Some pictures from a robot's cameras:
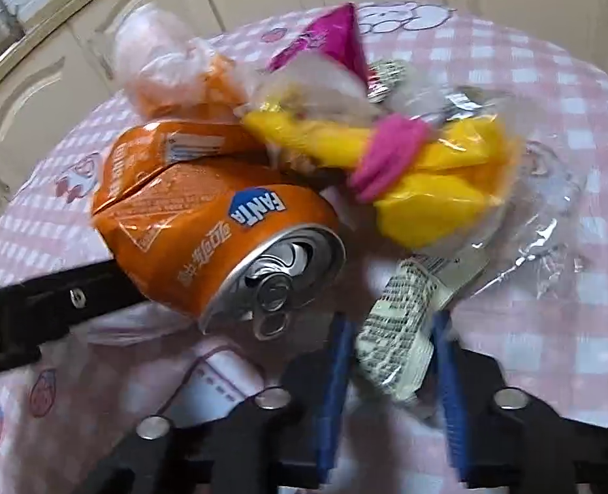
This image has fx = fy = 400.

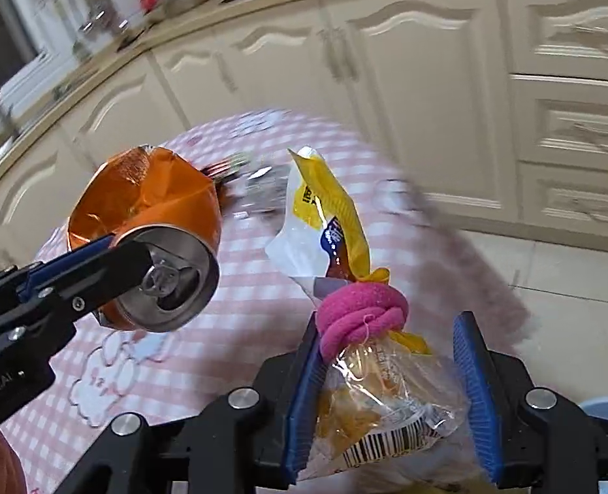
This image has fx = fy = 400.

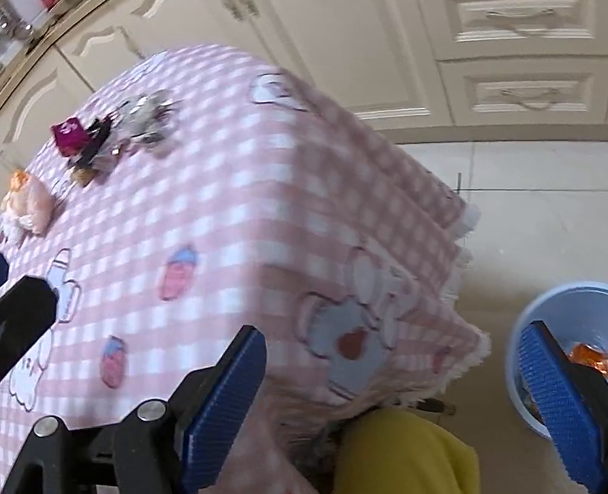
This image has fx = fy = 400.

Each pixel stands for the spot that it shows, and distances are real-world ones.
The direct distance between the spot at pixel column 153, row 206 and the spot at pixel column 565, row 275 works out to 0.82m.
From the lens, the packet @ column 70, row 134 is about 0.31m away.
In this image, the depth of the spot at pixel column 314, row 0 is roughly 0.75m.
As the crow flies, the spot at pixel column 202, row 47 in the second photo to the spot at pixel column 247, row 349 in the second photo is 1.13m.
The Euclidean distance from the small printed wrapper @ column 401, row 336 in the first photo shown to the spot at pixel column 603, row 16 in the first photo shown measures 0.69m.
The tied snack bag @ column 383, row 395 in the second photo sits 0.09m from the camera.
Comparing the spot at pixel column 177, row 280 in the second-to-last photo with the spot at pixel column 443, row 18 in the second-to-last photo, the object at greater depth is the spot at pixel column 443, row 18 in the second-to-last photo.
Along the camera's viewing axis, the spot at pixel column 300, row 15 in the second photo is 0.85m out.
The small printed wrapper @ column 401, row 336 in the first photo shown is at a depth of 0.11m.
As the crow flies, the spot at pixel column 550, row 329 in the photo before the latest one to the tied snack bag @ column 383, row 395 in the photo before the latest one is 0.94m.
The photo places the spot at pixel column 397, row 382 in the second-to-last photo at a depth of 0.09m.
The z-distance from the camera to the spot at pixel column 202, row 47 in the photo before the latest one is 1.12m.
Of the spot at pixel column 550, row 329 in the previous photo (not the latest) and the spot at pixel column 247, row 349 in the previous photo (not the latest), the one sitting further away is the spot at pixel column 550, row 329 in the previous photo (not the latest).
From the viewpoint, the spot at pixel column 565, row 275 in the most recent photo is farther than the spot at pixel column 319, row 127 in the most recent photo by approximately 0.48m.
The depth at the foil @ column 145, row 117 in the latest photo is 0.32m.
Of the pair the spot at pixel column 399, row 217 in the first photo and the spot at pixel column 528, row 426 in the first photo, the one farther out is the spot at pixel column 399, row 217 in the first photo.
